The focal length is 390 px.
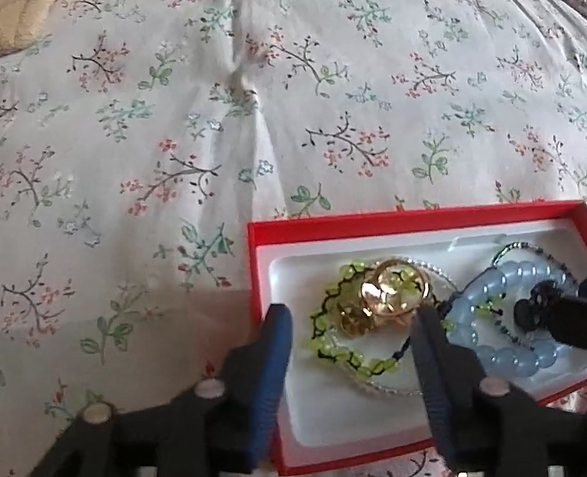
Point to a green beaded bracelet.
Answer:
(359, 365)

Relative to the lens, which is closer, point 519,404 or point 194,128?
point 519,404

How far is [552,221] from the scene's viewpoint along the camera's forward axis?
6.83 inches

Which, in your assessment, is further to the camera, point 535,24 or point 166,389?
point 535,24

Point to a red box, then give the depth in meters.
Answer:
(431, 227), 0.165 meters

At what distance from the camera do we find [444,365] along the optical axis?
87mm

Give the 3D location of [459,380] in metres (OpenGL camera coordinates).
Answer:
(0.038, -0.034, -0.081)

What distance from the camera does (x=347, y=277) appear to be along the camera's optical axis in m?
0.15

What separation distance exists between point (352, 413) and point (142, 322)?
10.3 centimetres

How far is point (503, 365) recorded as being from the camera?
133 millimetres

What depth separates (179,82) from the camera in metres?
0.27

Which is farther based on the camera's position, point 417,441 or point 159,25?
point 159,25

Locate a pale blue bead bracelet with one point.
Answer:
(515, 321)

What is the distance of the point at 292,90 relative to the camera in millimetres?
263

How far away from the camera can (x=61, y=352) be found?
160 mm

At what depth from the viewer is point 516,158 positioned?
0.25 meters

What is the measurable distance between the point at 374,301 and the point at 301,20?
243mm

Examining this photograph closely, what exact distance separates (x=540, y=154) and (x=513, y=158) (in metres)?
0.03

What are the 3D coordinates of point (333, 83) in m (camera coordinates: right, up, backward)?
(0.028, 0.115, -0.269)

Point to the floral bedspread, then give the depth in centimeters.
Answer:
(178, 108), 24.6 centimeters

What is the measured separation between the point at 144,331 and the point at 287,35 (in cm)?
23.6

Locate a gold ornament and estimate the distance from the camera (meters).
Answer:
[384, 302], 0.146 meters
